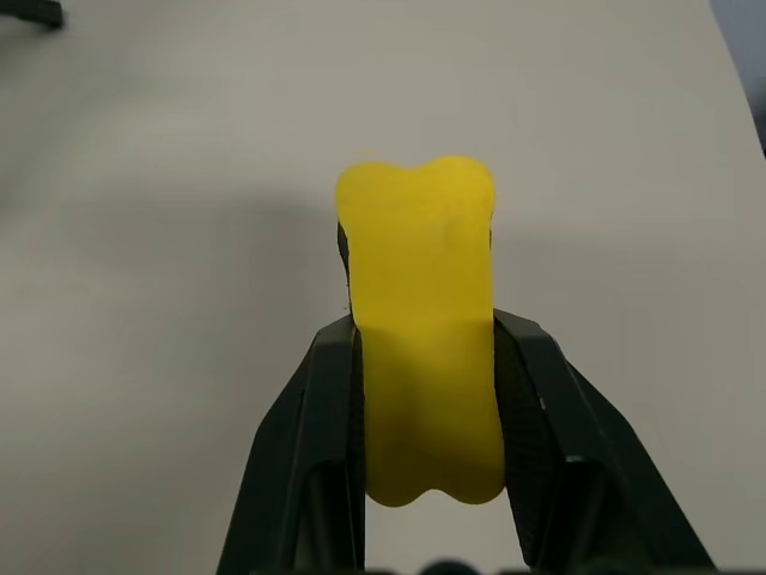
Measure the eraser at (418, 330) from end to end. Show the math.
True size ≈ 6.2 cm
Edge pixels: (414, 166), (423, 491)
Size in pixels = √((423 - 414)² + (491 - 166)²) = 325 px
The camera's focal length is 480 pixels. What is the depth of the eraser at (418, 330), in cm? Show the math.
Depth = focal length × true size / size in pixels = 480 × 6.2 / 325 = 9.2 cm
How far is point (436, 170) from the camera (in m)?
0.10
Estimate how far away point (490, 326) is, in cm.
8.7
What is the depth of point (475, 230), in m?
0.09
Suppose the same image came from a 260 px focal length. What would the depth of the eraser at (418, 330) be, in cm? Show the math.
Depth = focal length × true size / size in pixels = 260 × 6.2 / 325 = 5.0 cm
